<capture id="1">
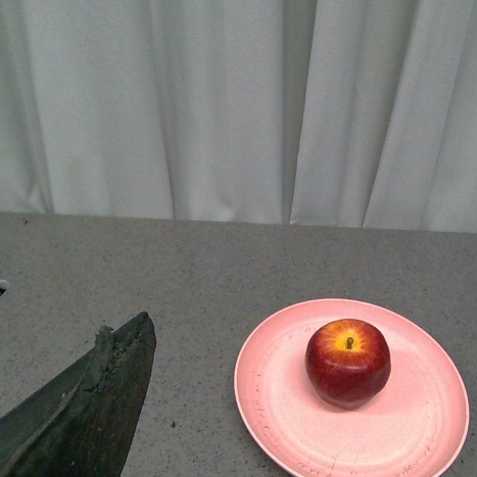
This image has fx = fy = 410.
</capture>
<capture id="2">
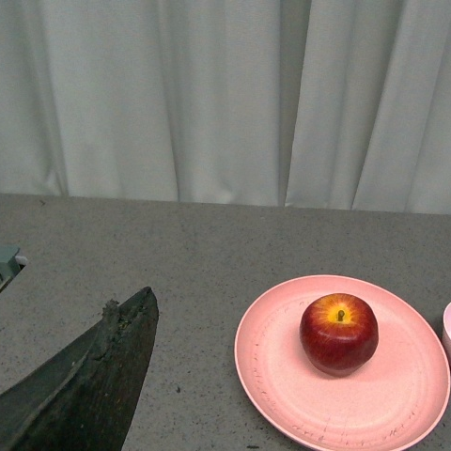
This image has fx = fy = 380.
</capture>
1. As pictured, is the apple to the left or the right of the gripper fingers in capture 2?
Right.
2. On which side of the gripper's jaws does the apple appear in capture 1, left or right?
Right.
